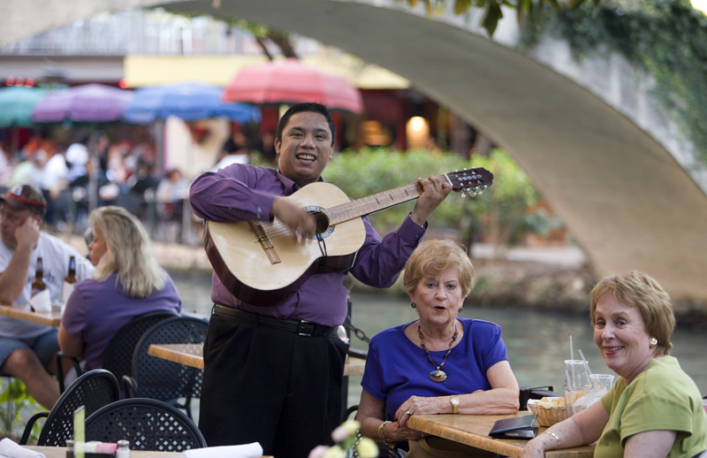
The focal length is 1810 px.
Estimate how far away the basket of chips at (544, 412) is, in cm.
630.1
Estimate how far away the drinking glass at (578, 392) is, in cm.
621.9
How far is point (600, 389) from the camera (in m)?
6.238
